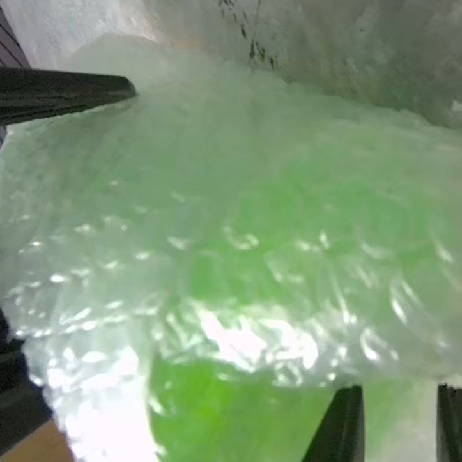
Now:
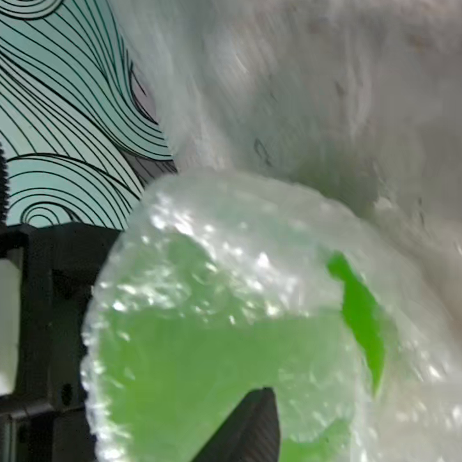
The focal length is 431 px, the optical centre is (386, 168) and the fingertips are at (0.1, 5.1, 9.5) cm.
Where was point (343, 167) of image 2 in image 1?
[410, 45]
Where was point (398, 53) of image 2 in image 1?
out of view
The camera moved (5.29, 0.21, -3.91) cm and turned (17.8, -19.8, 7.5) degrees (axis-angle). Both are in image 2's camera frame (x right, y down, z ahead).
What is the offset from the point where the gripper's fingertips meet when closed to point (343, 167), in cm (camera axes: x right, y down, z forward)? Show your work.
Same point in image 1: (410, 45)
Lens distortion: small
Without the rotation = (410, 45) rotated by (-17.8, 19.8, -7.5) degrees = (557, 167)
Parallax in x = 557 - 343 = 214 px
Pixels from centre = 557 - 386 = 171 px
Depth = (focal length · move right - pixels from centre · move ahead) / parallax = (431 · 5.29 - 171 · (-3.91)) / 214 = (2279.99 - (-668.61)) / 214 = 2948.6 / 214 = 13.8 cm
Right of the camera = (x - centre x) · depth / focal length = (343 - 386) · 13.8 / 431 = -1.4 cm
Down from the camera = (y - centre y) · depth / focal length = (167 - 168) · 13.8 / 431 = 0.0 cm
Offset = (right, down, depth) - fingertips = (-1.4, 0.0, 13.8) - (0.1, 5.1, 9.5) = (-1.5, -5.1, 4.3) cm
Is that point where the fingertips would close? no
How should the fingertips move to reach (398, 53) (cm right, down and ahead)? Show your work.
Same point in image 1: out of view, so can't triangulate
Estimated depth ≈ 9.4 cm
Right of the camera ≈ 0.2 cm
Down from the camera ≈ -2.3 cm
Offset = (right, down, depth) - fingertips = (0.2, -2.3, 9.4) - (0.1, 5.1, 9.5) = (0.1, -7.4, -0.1) cm
Is that point where the fingertips would close? no
